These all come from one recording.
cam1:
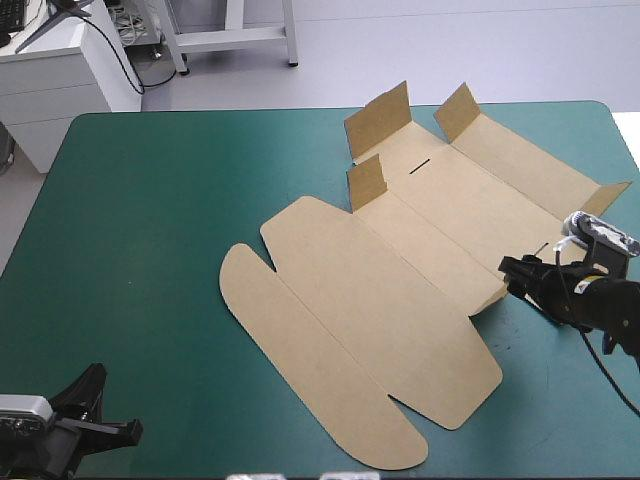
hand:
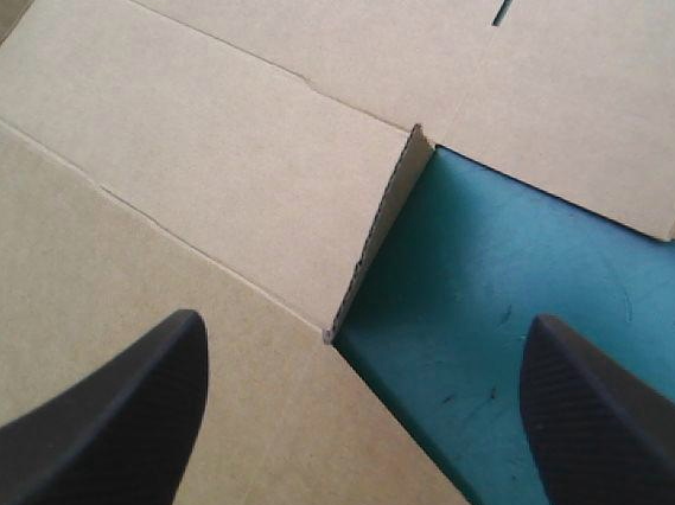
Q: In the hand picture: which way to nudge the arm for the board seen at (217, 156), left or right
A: left
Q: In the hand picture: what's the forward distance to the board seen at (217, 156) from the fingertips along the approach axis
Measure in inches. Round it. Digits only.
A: 8
